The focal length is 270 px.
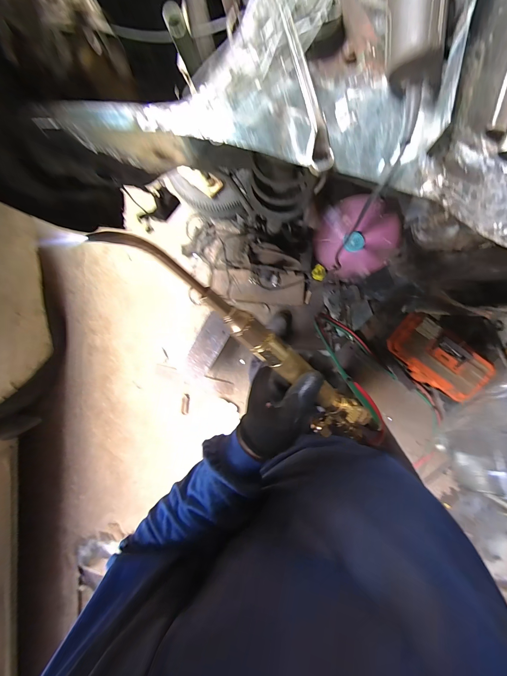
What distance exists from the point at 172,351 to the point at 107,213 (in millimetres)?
896

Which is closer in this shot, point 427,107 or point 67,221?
point 427,107

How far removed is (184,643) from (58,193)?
710 mm

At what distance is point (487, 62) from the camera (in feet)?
1.045

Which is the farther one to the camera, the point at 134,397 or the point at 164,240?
the point at 134,397

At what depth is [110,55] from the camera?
1.435ft

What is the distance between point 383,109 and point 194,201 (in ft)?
3.673

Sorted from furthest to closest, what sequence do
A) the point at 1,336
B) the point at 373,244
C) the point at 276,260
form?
1. the point at 373,244
2. the point at 276,260
3. the point at 1,336

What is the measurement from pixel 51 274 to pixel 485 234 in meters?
1.769

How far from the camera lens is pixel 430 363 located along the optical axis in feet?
3.594

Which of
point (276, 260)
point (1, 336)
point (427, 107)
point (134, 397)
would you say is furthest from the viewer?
point (134, 397)

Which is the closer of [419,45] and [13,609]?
[419,45]

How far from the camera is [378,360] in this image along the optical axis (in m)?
1.271

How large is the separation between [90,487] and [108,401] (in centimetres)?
49.8

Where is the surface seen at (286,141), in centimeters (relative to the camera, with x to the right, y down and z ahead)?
(3.8, -22.4, 30.8)

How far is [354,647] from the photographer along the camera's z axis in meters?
0.186

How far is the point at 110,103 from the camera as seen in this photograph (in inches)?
13.20

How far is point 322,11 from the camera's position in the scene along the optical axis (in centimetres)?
26.4

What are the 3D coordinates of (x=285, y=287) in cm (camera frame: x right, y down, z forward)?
(15.7, -24.4, 131.2)

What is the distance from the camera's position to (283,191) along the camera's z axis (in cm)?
60.4

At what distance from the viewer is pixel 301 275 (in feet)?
4.241

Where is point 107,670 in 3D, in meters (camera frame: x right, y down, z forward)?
(-0.103, 0.233, 0.190)

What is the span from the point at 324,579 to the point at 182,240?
1.442 metres
